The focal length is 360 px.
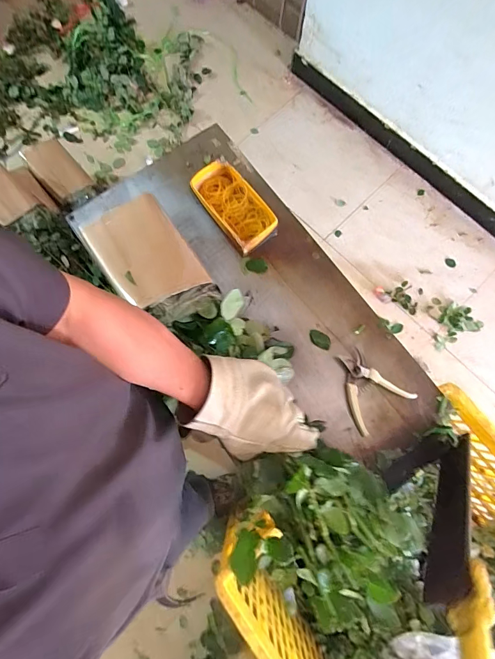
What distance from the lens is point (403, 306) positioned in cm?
144.7

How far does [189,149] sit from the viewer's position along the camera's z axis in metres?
0.811

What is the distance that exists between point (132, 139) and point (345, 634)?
6.581 feet

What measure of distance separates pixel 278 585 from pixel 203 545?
32.0 cm

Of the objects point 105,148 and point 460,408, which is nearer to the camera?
point 460,408

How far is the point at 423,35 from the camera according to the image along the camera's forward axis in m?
1.300

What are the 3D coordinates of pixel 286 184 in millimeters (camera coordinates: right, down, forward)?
(165, -622, 1517)

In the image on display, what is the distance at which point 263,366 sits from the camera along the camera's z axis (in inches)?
21.63

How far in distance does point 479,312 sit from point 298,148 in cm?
103.0

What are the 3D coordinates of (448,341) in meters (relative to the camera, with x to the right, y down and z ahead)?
(0.815, 0.048, 1.439)

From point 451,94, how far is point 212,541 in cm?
189.3

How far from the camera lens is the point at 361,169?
159.0 cm

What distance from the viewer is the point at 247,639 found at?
30.28 inches

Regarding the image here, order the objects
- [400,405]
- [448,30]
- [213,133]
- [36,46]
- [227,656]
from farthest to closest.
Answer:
[36,46]
[448,30]
[227,656]
[213,133]
[400,405]

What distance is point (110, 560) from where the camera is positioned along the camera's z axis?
284 millimetres

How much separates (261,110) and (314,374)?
1.476 metres

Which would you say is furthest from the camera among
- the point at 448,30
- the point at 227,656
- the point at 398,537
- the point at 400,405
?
the point at 448,30

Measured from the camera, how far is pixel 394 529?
1.652 ft

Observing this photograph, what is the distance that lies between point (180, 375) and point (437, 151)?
1.604 m

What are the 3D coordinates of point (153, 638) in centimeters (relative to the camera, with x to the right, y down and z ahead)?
(-32.7, 107.1, 123.0)

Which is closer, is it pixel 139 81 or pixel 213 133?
pixel 213 133

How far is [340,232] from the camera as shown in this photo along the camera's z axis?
1.525 metres

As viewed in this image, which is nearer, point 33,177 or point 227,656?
point 227,656
